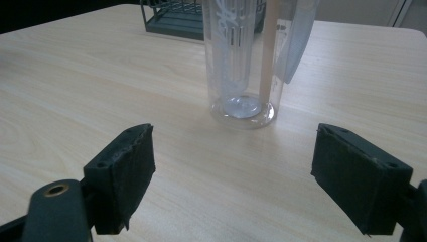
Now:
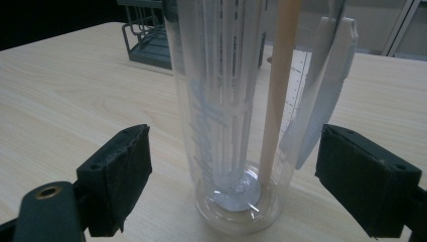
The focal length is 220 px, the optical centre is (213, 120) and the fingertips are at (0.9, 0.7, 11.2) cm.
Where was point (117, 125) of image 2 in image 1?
[143, 74]
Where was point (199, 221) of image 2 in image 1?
[215, 124]
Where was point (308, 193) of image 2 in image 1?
[295, 108]
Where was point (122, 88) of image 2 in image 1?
[143, 50]
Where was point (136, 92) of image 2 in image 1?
[155, 53]
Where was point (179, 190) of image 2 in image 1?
[199, 109]
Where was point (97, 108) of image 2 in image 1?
[124, 63]
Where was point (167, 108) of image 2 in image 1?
[183, 62]
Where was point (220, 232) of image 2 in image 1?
[230, 129]
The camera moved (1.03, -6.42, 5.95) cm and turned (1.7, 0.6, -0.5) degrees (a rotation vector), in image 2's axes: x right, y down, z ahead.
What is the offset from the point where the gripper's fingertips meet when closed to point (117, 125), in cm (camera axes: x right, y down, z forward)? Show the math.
Match in image 1: (143, 74)
Lens distortion: small
With the camera's turn undone = (143, 74) rotated by (-1.7, -0.6, 0.5) degrees = (141, 80)
Disparity in y = 80 − 125 = -45 px
Pixels from centre = 80 − 120 = -40 px
Depth = (focal length × move down − pixels from centre × move ahead) ÷ disparity = (220 × (-6.42) − (-40) × 5.95) ÷ (-45) = (-1412.4 − (-238)) ÷ (-45) = -1174.4 ÷ (-45) = 26.1 cm
Right of the camera = (x − centre x) × depth ÷ focal length = (117 − 213) × 26.1 ÷ 220 = -11.4 cm
Down from the camera = (y − centre y) × depth ÷ focal length = (125 − 120) × 26.1 ÷ 220 = 0.6 cm
From the fingertips = (right, down, depth) − fingertips = (-11.4, 0.6, 26.1) − (0.9, 0.7, 11.2) = (-12.3, -0.1, 14.9) cm
Would closing now pinch that exact spot? no
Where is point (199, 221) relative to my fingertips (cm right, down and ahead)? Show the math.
Match in image 1: (215, 124)
Lens distortion: small
With the camera's turn undone = (215, 124) rotated by (-1.7, -0.6, 0.5) degrees = (213, 131)
Disparity in y = 131 − 221 = -90 px
Pixels from centre = 131 − 120 = 11 px
Depth = (focal length × move down − pixels from centre × move ahead) ÷ disparity = (220 × (-6.42) − 11 × 5.95) ÷ (-90) = (-1412.4 − 65.45) ÷ (-90) = -1477.85 ÷ (-90) = 16.4 cm
Right of the camera = (x − centre x) × depth ÷ focal length = (199 − 213) × 16.4 ÷ 220 = -1.0 cm
Down from the camera = (y − centre y) × depth ÷ focal length = (221 − 120) × 16.4 ÷ 220 = 7.5 cm
From the fingertips = (right, down, depth) − fingertips = (-1.0, 7.5, 16.4) − (0.9, 0.7, 11.2) = (-1.9, 6.8, 5.2) cm
Would closing now pinch that exact spot? no
